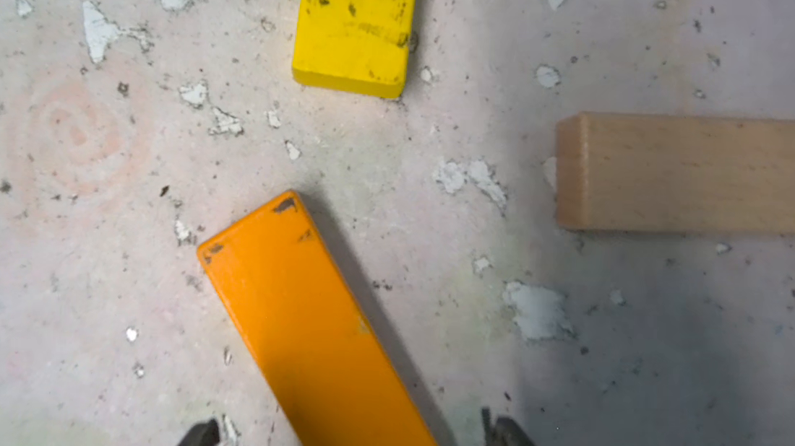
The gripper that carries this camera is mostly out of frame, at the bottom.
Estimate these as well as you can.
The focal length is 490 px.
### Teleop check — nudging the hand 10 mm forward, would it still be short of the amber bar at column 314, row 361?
yes

